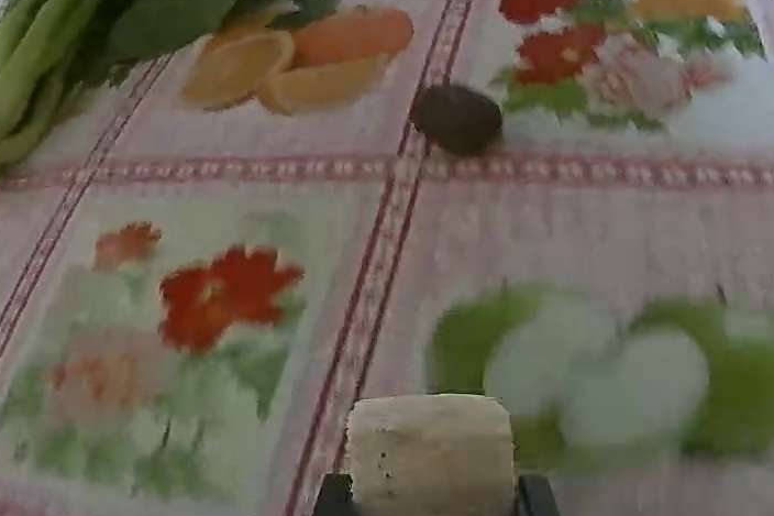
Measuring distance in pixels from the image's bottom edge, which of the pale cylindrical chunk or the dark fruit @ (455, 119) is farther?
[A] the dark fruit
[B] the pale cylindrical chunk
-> A
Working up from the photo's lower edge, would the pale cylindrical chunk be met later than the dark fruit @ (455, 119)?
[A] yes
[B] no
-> B
